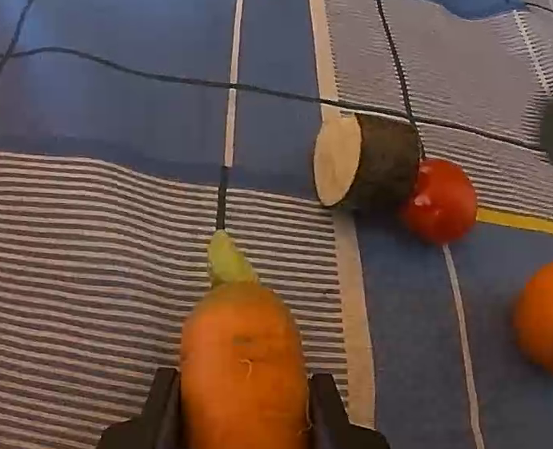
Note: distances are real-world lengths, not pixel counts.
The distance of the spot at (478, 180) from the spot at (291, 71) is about 0.091 m.
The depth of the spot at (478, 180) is 0.195 m.
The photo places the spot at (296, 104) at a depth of 0.193 m.
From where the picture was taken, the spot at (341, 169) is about 0.154 m away.
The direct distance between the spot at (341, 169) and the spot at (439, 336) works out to 0.061 m.
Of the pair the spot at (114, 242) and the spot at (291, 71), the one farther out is the spot at (291, 71).
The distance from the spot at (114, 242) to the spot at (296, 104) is 0.094 m.
